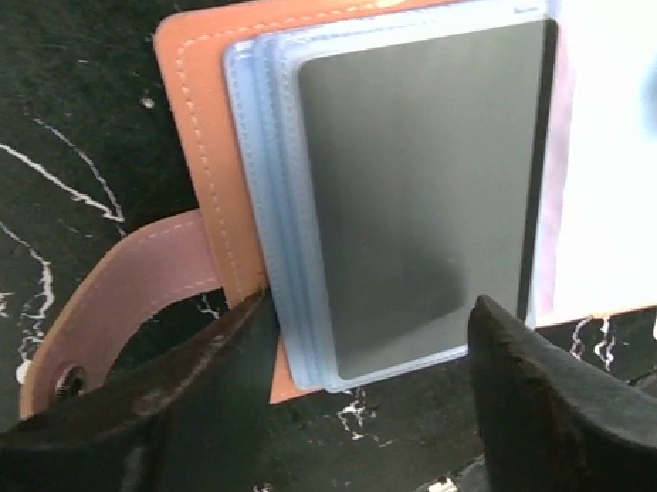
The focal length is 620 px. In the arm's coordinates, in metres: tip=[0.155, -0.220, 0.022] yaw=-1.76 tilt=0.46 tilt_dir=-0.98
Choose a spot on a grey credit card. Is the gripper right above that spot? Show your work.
Grey credit card: at (424, 109)
Spot straight below the gripper: (368, 301)
Gap right in the image ≈ 0.014 m
Gap up in the image ≈ 0.046 m
Image right, in the arm's axes = (cos(yaw), sin(yaw)) = (cos(-1.76), sin(-1.76)) = (-0.188, -0.982)
Image up, in the arm's axes = (-sin(yaw), cos(yaw)) = (0.982, -0.188)
Move = gap right · image right + gap up · image up = 0.014 · (-0.188, -0.982) + 0.046 · (0.982, -0.188) = (0.043, -0.022) m
Target = tip + move = (0.155, -0.220) + (0.043, -0.022) = (0.198, -0.242) m
Distance to move = √(0.043² + (-0.022)²) = 0.048 m
Lined up (within 0.02 m)? 0.048 ≥ 0.02, so no
